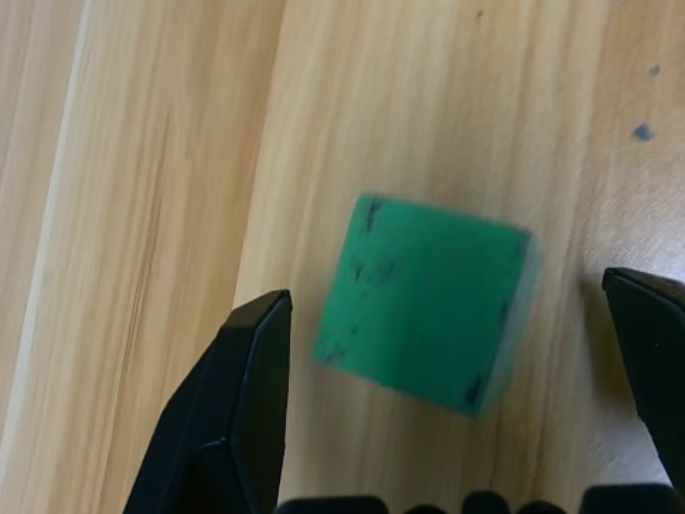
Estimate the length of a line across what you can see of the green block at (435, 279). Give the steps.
Real size: about 4.1 cm
Opposite edges: (404, 391), (455, 213)
Size in pixels = sqrt((455 - 404)^2 + (391 - 213)^2) = 185 px
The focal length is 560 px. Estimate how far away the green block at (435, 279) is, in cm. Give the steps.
Depth = focal length * real size / size in pixels = 560 * 4.1 / 185 = 12.4 cm
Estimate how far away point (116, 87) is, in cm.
20.8
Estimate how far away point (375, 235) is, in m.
0.129
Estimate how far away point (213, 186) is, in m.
0.190
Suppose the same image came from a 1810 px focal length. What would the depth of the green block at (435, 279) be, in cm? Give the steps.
Depth = focal length * real size / size in pixels = 1810 * 4.1 / 185 = 40.1 cm
